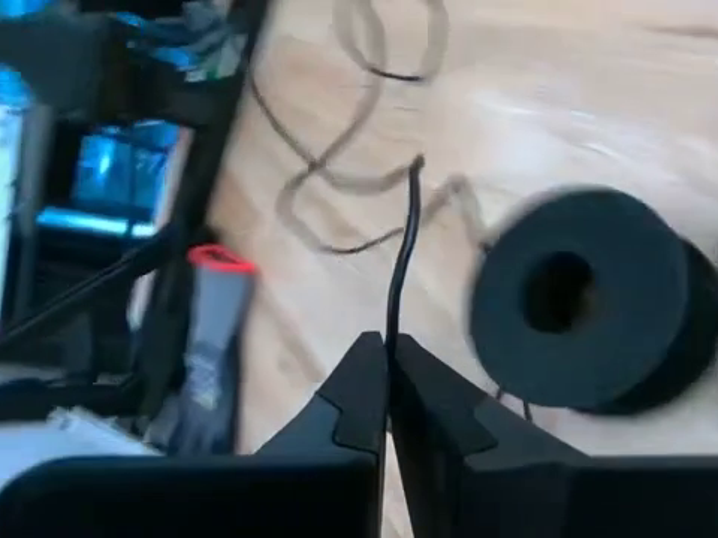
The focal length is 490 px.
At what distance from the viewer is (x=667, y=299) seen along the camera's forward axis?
0.419 feet

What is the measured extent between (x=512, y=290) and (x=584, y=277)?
22mm

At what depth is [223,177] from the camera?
0.47 metres

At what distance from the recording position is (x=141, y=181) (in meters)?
3.05

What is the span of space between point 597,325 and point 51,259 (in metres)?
2.88

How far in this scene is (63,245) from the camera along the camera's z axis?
8.365ft

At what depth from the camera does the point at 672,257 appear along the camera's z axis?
12.8 centimetres

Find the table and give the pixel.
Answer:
(464, 138)

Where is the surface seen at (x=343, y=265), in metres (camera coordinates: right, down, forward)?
(-0.010, -0.002, 0.298)

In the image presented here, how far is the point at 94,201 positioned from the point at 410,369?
10.519ft

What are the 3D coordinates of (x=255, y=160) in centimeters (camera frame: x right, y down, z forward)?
(-9.0, -9.4, 41.6)

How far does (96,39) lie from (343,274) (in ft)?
0.88

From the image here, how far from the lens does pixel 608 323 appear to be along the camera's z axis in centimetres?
13.8

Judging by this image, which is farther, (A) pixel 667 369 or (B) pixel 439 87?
(B) pixel 439 87

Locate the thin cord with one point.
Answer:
(395, 323)

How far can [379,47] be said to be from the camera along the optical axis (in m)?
0.29

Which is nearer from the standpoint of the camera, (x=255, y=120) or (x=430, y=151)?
(x=430, y=151)

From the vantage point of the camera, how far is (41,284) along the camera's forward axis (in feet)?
7.77

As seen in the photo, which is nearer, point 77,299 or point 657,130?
point 657,130
